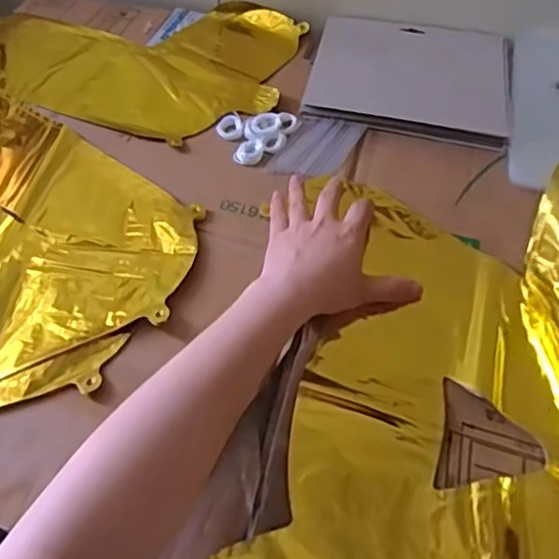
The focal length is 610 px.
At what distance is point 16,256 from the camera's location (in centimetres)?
51.6

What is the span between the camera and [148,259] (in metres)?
0.52

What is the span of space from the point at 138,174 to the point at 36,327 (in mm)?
167

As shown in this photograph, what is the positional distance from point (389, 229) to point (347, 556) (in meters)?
0.24

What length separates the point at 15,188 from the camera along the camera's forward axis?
1.804 ft

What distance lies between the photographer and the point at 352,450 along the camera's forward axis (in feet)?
1.46

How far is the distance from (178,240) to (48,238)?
4.57 inches

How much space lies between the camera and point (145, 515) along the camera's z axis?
0.35 metres

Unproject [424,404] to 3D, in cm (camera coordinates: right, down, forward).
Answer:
(9.5, 7.8, 46.2)

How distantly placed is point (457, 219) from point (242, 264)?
192 mm

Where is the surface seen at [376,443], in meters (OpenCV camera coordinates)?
(0.060, 0.100, 0.448)

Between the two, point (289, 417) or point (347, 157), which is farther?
point (347, 157)

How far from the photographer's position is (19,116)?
0.61 metres

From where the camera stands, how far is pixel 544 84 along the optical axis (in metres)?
0.64

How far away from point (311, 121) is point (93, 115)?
0.23 meters

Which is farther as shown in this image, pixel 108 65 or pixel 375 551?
pixel 108 65

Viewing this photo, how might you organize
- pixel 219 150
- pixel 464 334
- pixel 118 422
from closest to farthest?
pixel 118 422 → pixel 464 334 → pixel 219 150

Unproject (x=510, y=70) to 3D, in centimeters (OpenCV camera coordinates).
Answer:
(24.4, -22.5, 64.2)

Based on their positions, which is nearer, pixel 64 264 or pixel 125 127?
pixel 64 264

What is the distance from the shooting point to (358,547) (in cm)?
42.2

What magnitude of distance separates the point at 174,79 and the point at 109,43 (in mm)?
118

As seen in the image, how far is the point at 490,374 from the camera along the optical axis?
0.47 metres

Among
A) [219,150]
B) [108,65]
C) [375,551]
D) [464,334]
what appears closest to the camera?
[375,551]
